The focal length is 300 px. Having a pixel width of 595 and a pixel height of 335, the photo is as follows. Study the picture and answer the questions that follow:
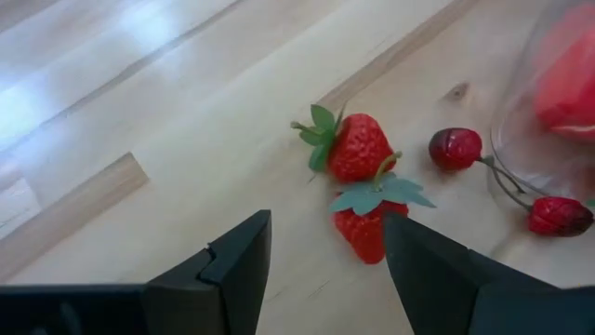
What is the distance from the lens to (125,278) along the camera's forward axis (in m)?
0.145

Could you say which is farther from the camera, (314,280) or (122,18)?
(122,18)

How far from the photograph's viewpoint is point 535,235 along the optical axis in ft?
0.472

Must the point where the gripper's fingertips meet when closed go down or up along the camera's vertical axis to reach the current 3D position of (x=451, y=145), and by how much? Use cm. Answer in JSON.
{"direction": "up", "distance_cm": 3.1}

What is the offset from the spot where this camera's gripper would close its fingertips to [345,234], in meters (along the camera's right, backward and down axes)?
(0.010, -0.027, 0.010)

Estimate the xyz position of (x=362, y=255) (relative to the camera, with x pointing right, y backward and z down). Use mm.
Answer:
(28, -137, 39)

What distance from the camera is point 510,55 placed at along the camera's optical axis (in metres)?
0.179

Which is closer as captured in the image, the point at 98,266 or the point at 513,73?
the point at 98,266

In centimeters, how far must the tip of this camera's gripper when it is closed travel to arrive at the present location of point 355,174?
3.6

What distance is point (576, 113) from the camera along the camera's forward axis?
5.21 inches

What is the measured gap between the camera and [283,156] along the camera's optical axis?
0.162m

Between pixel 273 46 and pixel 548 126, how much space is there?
154 mm

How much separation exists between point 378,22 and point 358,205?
0.416ft

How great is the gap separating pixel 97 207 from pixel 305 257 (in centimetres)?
11.2

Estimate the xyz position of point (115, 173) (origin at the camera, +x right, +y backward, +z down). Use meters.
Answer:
(-0.100, -0.163, 0.002)

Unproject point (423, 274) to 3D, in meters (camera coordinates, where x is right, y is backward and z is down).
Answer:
(0.032, -0.077, 0.027)

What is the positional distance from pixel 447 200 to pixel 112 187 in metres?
0.175

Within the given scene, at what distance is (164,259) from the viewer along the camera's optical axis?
14.7 cm

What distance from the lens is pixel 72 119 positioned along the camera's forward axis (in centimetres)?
17.5

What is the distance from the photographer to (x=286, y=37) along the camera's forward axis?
0.620 ft

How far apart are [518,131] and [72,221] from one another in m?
0.242

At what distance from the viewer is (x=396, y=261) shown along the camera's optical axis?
0.093m

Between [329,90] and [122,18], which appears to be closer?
[329,90]

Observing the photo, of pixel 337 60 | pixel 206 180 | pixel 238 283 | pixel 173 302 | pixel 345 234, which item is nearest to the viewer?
pixel 173 302

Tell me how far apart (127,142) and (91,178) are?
26 millimetres

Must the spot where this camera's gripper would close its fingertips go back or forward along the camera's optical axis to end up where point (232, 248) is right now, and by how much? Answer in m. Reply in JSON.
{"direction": "back", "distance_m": 0.036}

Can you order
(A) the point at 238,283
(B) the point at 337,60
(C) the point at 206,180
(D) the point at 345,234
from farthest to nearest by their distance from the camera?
(B) the point at 337,60, (C) the point at 206,180, (D) the point at 345,234, (A) the point at 238,283
